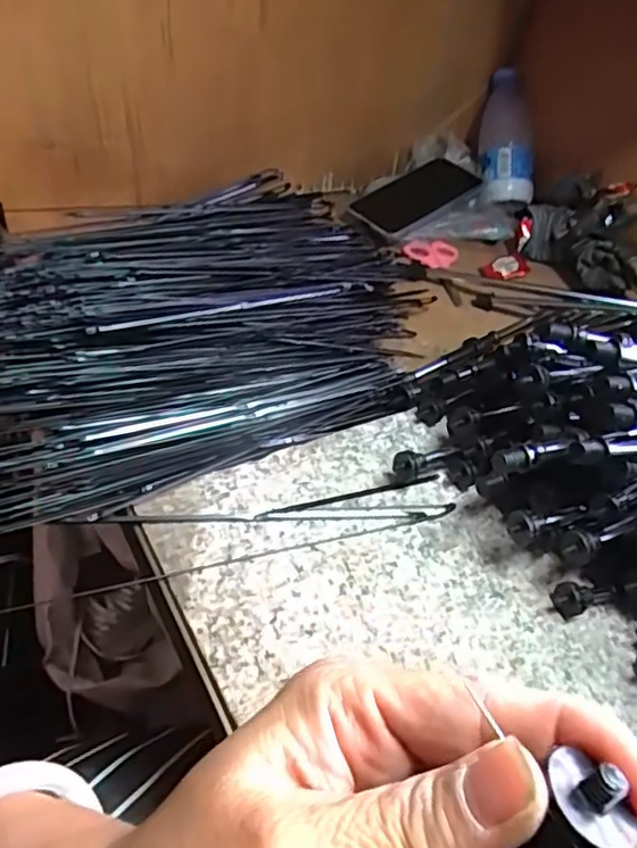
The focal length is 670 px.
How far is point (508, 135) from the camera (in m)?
0.75
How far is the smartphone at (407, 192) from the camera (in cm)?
75.0
